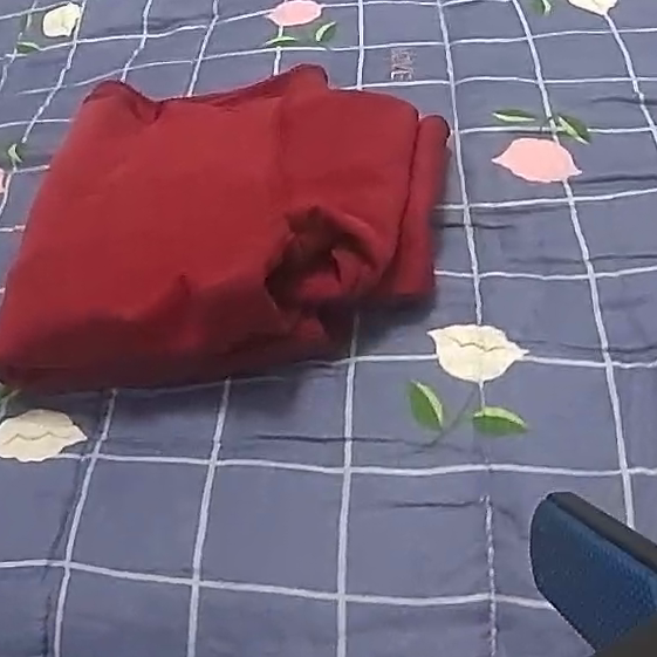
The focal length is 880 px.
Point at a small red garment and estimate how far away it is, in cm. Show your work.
Location: (202, 235)
Edge pixels: (21, 242), (432, 209)
Apparent size = √((432 − 21)² + (242 − 209)²) = 412 px
True size ≈ 24.0 cm
Distance = focal length × true size / apparent size = 880 × 24.0 / 412 = 51.3 cm
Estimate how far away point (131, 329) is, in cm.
45.6
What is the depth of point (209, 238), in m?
0.469
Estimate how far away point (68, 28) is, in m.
0.823
